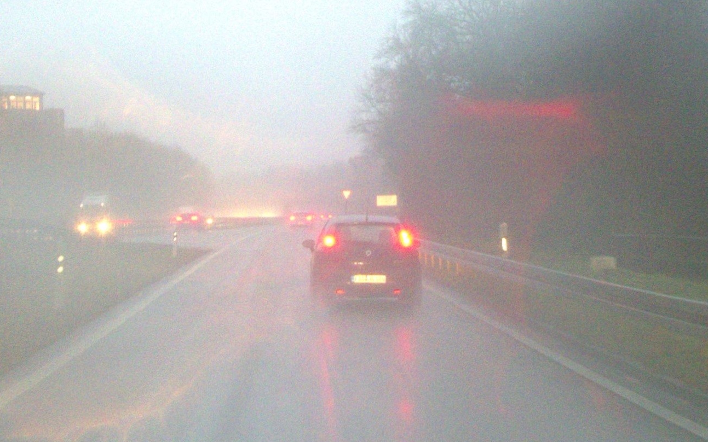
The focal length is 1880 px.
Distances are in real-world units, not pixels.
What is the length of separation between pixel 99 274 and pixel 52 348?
7.01 metres

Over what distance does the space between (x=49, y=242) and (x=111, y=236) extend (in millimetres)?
901

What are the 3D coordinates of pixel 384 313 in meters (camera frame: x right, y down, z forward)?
(0.44, 1.34, 27.40)

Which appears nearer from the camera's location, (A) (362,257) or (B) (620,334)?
(B) (620,334)

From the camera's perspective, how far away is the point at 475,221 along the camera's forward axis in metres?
30.1

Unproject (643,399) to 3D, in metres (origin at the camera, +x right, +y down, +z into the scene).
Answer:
(2.41, 1.48, 15.66)

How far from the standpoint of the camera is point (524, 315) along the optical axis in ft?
98.6

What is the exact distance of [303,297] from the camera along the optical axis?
27.5 m

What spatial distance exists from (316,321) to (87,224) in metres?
3.60

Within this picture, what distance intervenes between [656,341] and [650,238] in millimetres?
23753

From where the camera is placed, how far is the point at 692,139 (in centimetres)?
4332

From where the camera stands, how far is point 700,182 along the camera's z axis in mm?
42388

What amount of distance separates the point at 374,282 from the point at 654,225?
1782 cm

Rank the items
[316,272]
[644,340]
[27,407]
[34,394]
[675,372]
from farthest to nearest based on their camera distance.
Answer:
[316,272] → [644,340] → [675,372] → [34,394] → [27,407]

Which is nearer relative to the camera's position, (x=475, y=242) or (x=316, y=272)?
(x=316, y=272)

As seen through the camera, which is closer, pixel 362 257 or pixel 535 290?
pixel 362 257

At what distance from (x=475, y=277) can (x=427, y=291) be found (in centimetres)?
295

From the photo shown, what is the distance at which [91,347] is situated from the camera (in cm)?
2040

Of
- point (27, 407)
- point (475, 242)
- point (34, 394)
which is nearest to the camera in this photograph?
point (27, 407)

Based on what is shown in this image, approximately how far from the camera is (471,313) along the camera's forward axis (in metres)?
27.3

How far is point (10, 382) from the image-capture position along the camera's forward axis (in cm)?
1656

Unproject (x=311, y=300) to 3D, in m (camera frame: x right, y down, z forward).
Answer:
(-0.62, 1.15, 27.41)

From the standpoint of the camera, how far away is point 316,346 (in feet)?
89.9
